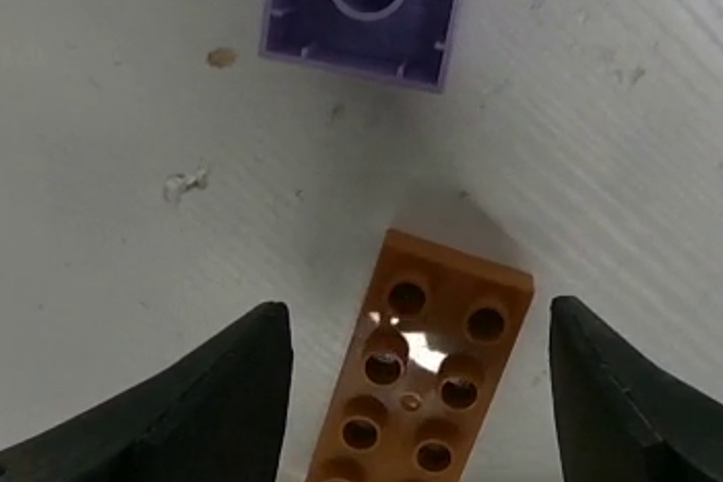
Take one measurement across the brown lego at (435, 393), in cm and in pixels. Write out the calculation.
Physical span ≈ 3.0 cm
Edge pixels: (345, 363), (486, 410)
Span in the image = sqrt((486 - 345)^2 + (410 - 363)^2) = 149 px
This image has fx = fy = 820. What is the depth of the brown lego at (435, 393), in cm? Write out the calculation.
Distance = focal length * physical span / span in the image = 820 * 3.0 / 149 = 16.5 cm
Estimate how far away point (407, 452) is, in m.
0.17
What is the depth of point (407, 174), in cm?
16.3
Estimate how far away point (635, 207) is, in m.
0.16
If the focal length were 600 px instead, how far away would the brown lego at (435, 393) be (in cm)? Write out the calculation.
Distance = focal length * physical span / span in the image = 600 * 3.0 / 149 = 12.1 cm
